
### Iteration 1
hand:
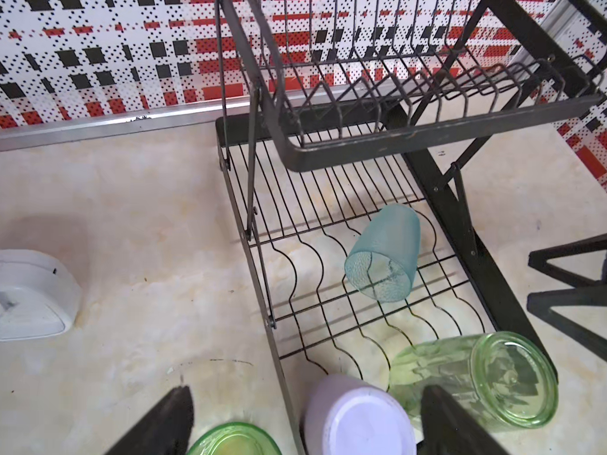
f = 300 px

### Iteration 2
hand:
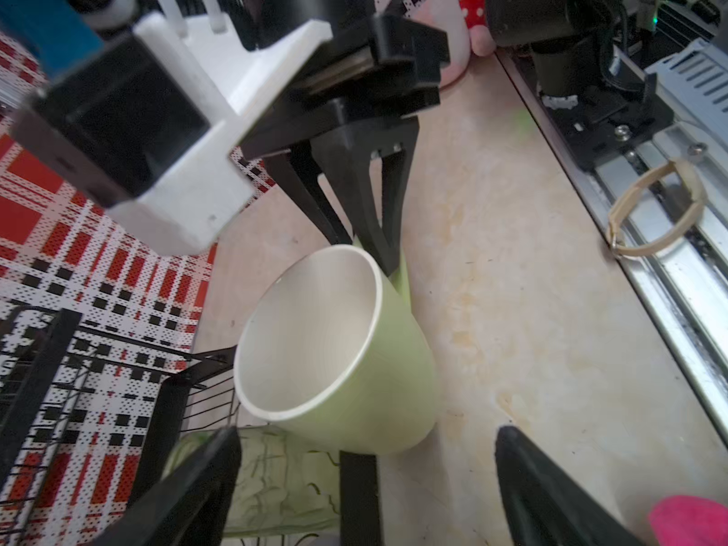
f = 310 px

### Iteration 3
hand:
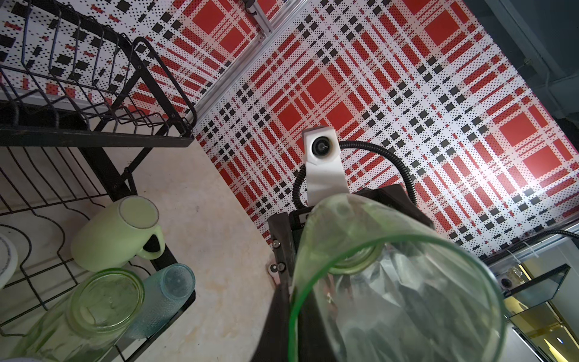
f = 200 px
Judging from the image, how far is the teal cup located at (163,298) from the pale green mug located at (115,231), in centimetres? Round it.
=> 11 centimetres
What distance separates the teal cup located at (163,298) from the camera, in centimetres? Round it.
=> 29 centimetres
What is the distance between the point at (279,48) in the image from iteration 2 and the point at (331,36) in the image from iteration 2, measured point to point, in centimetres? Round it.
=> 2 centimetres
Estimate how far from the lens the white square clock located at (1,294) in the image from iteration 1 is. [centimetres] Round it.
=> 26 centimetres
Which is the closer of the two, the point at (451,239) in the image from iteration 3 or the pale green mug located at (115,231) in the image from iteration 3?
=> the pale green mug located at (115,231) in the image from iteration 3
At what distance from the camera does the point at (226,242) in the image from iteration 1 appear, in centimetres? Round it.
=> 39 centimetres
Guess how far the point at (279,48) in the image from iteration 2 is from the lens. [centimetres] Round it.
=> 11 centimetres
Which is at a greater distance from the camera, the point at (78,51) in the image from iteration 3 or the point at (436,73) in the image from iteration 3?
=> the point at (436,73) in the image from iteration 3
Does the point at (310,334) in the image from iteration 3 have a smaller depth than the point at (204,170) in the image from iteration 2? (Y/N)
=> Y
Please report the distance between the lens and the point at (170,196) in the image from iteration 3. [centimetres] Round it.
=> 54 centimetres
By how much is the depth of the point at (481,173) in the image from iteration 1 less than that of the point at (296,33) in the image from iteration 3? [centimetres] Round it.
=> 19 centimetres
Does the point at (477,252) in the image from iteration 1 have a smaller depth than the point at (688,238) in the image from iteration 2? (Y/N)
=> N
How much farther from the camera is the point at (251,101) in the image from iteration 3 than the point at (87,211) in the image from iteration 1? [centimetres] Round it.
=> 40 centimetres
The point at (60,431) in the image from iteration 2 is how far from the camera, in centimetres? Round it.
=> 51 centimetres
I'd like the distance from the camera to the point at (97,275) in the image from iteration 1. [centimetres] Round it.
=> 35 centimetres
